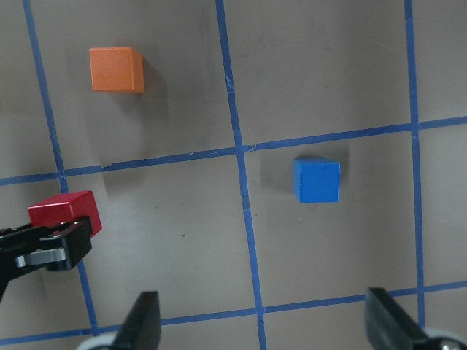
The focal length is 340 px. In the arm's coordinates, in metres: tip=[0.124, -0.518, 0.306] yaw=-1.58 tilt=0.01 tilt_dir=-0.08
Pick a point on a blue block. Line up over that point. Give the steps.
Blue block: at (317, 176)
Spot straight below the gripper: (244, 193)
Offset right in the picture ≈ 0.089 m
Offset up in the picture ≈ 0.028 m
Picture right, in the arm's axes = (cos(yaw), sin(yaw)) = (cos(-1.58), sin(-1.58)) = (-0.009, -1.000)
Picture up, in the arm's axes = (-sin(yaw), cos(yaw)) = (1.000, -0.009)
Move = offset right × picture right + offset up × picture up = 0.089 × (-0.009, -1.000) + 0.028 × (1.000, -0.009) = (0.027, -0.089) m
Goal = tip + move = (0.124, -0.518) + (0.027, -0.089) = (0.151, -0.607) m
Length of the move = √(0.027² + (-0.089)²) = 0.093 m
Lined up to begin with (within 0.02 m)? 0.093 ≥ 0.02, so no
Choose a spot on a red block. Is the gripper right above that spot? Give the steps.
Red block: at (67, 207)
Spot straight below the gripper: (244, 193)
Offset right in the picture ≈ -0.189 m
Offset up in the picture ≈ 0.008 m (as if seen from straight overhead; perspective puts the point's pixel below the landing spot)
Picture right, in the arm's axes = (cos(yaw), sin(yaw)) = (cos(-1.58), sin(-1.58)) = (-0.009, -1.000)
Picture up, in the arm's axes = (-sin(yaw), cos(yaw)) = (1.000, -0.009)
Move = offset right × picture right + offset up × picture up = -0.189 × (-0.009, -1.000) + 0.008 × (1.000, -0.009) = (0.010, 0.189) m
Goal = tip + move = (0.124, -0.518) + (0.010, 0.189) = (0.134, -0.329) m
Length of the move = √(0.010² + 0.189²) = 0.189 m
Lined up (within 0.02 m)? 0.189 ≥ 0.02, so no
